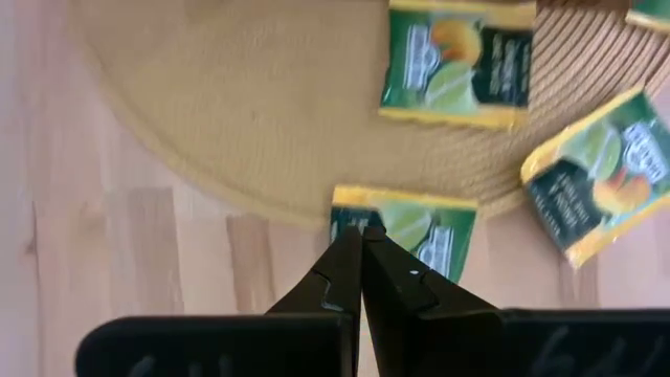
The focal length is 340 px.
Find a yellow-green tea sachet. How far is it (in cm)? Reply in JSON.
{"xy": [462, 42], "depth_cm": 18.2}
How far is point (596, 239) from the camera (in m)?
0.18
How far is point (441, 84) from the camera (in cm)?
18.3
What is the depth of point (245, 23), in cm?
19.1
